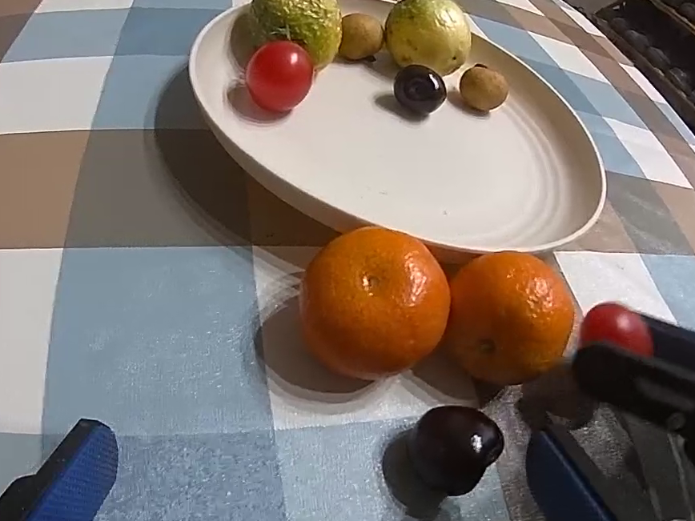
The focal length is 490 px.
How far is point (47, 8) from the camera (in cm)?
25.8
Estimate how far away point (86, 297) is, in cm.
15.2
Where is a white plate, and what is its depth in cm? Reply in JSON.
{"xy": [514, 176], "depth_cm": 23.5}
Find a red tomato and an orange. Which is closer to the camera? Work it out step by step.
Red tomato: at (278, 74), depth ≈ 20.3 cm
Orange: at (375, 291), depth ≈ 13.2 cm
Comparison: 13.2 < 20.3
Closer to the camera: orange
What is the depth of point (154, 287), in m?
0.160
